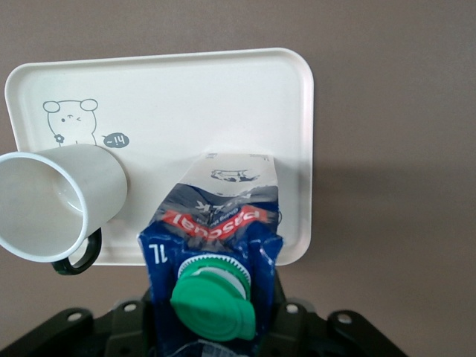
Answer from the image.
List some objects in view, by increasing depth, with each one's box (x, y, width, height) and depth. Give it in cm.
1. white tray: [5, 48, 308, 218]; 29.2 cm
2. white mug: [0, 144, 127, 130]; 29.9 cm

